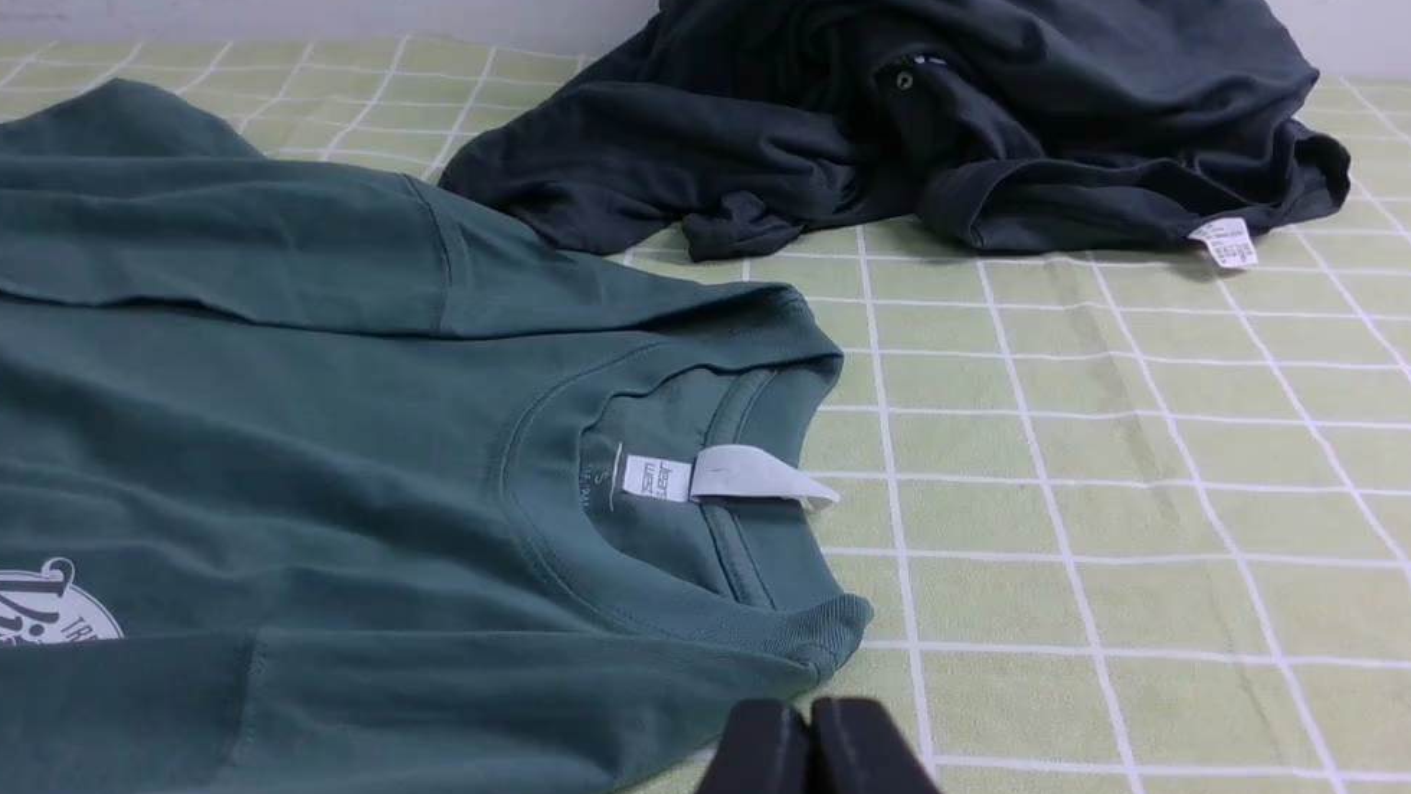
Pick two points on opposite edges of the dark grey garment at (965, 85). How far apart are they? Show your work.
Real span ≈ 31.0 cm
Edges: (566, 85), (1312, 85)
Span in the image = 1312 − 566 = 746 px
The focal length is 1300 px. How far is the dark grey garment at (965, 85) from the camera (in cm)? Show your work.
Distance = focal length × real span / span in the image = 1300 × 31.0 / 746 = 54.0 cm
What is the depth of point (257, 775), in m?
0.30
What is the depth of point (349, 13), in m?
0.73
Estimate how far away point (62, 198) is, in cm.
49.3
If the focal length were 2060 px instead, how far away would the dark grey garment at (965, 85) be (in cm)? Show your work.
Distance = focal length × real span / span in the image = 2060 × 31.0 / 746 = 85.6 cm
